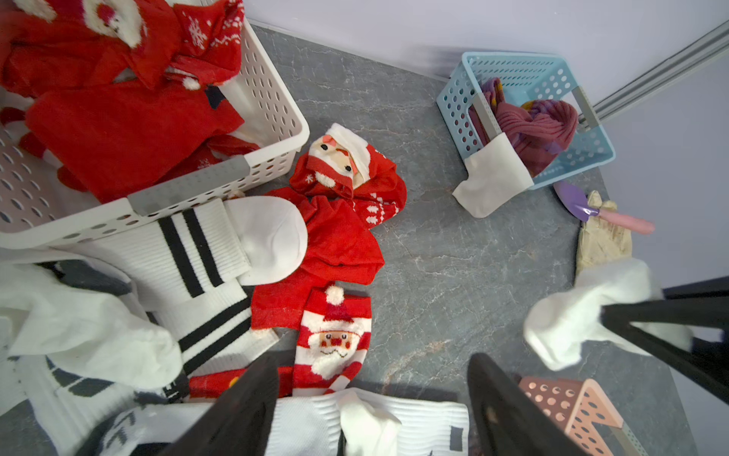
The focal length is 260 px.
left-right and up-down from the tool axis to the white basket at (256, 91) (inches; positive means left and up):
[4.8, 3.3]
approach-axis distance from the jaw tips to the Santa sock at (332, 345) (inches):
4.5
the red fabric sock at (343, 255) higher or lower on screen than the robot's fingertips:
higher
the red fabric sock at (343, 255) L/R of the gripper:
left
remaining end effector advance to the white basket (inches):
9.9
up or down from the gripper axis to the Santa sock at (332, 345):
down
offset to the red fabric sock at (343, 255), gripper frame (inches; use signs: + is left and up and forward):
[1.0, -2.4, 6.5]
